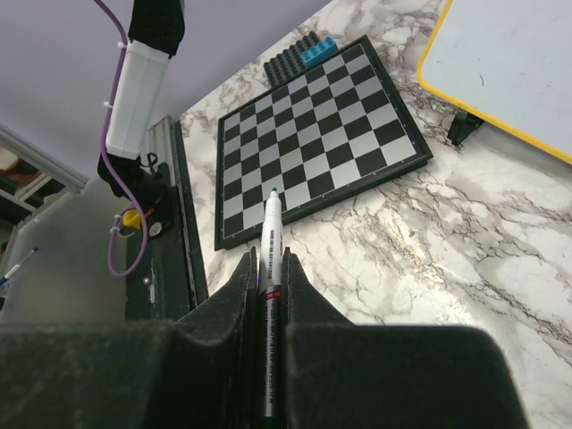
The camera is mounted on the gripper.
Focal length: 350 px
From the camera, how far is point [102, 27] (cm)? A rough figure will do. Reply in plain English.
Point [102, 27] is at a depth of 71 cm.
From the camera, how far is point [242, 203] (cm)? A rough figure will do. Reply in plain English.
Point [242, 203] is at a depth of 53 cm.
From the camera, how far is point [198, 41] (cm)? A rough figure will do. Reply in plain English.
Point [198, 41] is at a depth of 78 cm.
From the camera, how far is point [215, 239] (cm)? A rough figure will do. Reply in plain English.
Point [215, 239] is at a depth of 52 cm.
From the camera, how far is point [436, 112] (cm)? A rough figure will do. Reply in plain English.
Point [436, 112] is at a depth of 46 cm.
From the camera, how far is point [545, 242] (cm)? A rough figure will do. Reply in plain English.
Point [545, 242] is at a depth of 32 cm.
